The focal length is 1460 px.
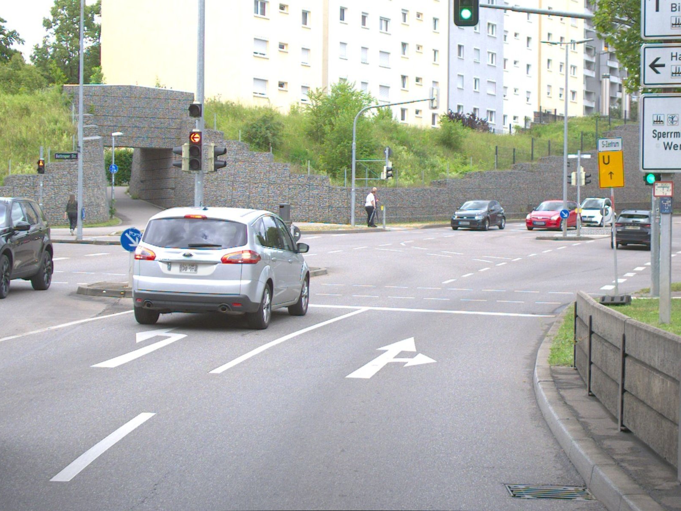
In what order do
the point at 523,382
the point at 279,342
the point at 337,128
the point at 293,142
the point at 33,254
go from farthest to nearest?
the point at 337,128
the point at 293,142
the point at 33,254
the point at 279,342
the point at 523,382

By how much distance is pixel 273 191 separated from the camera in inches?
2777

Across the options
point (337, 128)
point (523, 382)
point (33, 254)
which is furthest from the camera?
point (337, 128)

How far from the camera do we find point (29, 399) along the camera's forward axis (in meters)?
12.4

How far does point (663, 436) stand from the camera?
29.6 ft

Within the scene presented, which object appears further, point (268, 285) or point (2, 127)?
point (2, 127)

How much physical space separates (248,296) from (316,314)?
139 inches

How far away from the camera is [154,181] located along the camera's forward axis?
78.3 metres

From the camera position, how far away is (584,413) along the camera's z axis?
37.5ft

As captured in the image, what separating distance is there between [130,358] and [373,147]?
202 ft

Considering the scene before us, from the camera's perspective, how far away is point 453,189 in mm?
78232

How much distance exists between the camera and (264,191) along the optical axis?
70.7 metres

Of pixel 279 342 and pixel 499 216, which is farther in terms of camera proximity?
pixel 499 216

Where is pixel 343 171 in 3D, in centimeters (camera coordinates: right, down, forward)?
(15, -426, 7433)

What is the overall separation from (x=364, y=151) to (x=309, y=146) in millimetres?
3239

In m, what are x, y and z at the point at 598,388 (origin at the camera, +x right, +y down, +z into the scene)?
(2.18, 1.12, 12.33)

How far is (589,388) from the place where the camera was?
521 inches

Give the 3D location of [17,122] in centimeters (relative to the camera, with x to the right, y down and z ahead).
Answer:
(-1518, -618, 6836)

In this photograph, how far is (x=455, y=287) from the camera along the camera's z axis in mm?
31807

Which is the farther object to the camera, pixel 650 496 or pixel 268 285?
pixel 268 285

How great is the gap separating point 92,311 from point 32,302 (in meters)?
1.75

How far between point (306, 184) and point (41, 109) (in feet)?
43.5

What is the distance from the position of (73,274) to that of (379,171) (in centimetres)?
4422
